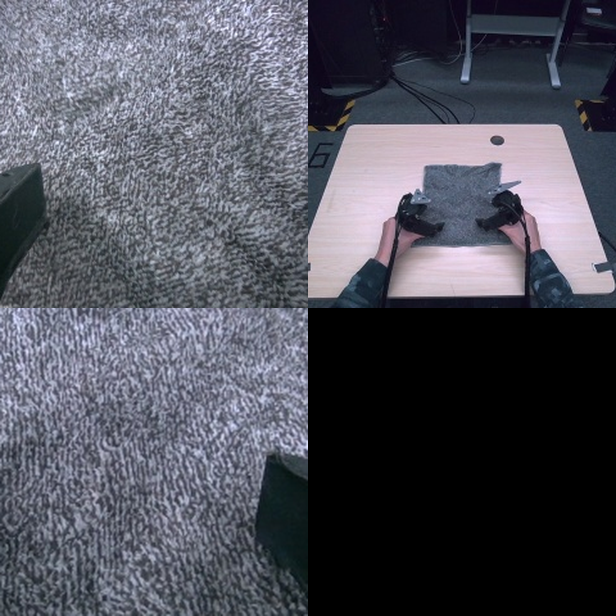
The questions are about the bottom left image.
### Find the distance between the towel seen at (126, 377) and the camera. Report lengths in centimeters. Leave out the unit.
10.8

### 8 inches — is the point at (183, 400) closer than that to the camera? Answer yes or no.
yes

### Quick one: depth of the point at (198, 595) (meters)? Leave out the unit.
0.088

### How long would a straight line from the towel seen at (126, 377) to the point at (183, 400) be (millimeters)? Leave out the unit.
18

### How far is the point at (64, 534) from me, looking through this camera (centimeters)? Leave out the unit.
8.6

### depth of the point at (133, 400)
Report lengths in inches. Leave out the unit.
4.2

